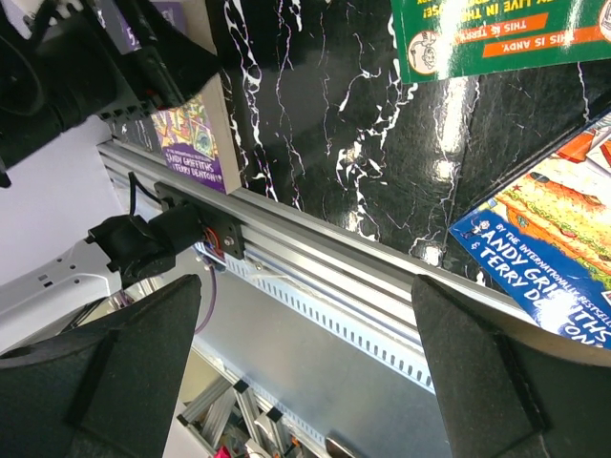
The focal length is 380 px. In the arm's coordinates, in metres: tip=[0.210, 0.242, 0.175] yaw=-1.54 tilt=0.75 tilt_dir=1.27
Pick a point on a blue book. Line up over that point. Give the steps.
Blue book: at (554, 248)
Going straight down, the gripper lands at: (470, 148)
Offset right in the picture ≈ 0.069 m
Offset up in the picture ≈ -0.036 m
Picture right, in the arm's axes = (cos(yaw), sin(yaw)) = (cos(-1.54), sin(-1.54)) = (0.031, -1.000)
Picture up, in the arm's axes = (-sin(yaw), cos(yaw)) = (1.000, 0.031)
Move = offset right · picture right + offset up · picture up = 0.069 · (0.031, -1.000) + (-0.036) · (1.000, 0.031) = (-0.034, -0.070) m
New position = tip + move = (0.210, 0.242) + (-0.034, -0.070) = (0.176, 0.172) m
Distance to move = √((-0.034)² + (-0.070)²) = 0.078 m
Lined up before moving (within 0.02 m)? 0.078 ≥ 0.02, so no
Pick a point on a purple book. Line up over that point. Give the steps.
Purple book: at (196, 125)
Going straight down, the gripper lands at: (470, 148)
Offset right in the picture ≈ -0.283 m
Offset up in the picture ≈ -0.044 m (measured in the arm's xy plane; from this camera angle, the point appears above the landing spot)
Picture right, in the arm's axes = (cos(yaw), sin(yaw)) = (cos(-1.54), sin(-1.54)) = (0.031, -1.000)
Picture up, in the arm's axes = (-sin(yaw), cos(yaw)) = (1.000, 0.031)
Move = offset right · picture right + offset up · picture up = -0.283 · (0.031, -1.000) + (-0.044) · (1.000, 0.031) = (-0.053, 0.282) m
New position = tip + move = (0.210, 0.242) + (-0.053, 0.282) = (0.157, 0.524) m
Distance to move = √((-0.053)² + 0.282²) = 0.287 m
Lined up before moving (within 0.02 m)? 0.287 ≥ 0.02, so no
